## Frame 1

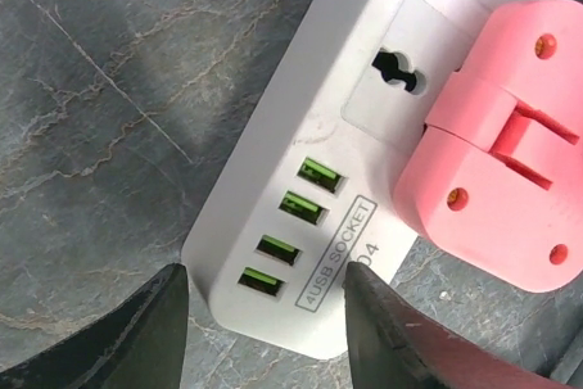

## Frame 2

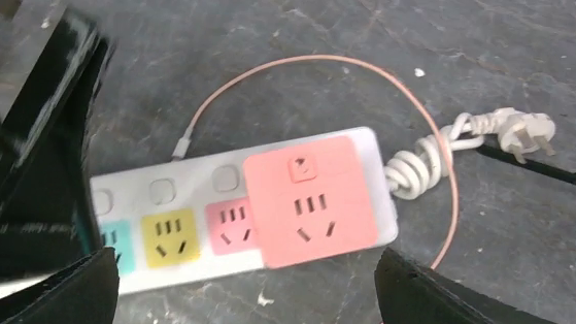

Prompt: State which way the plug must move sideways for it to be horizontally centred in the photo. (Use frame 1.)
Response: left

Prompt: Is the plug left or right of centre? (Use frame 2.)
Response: right

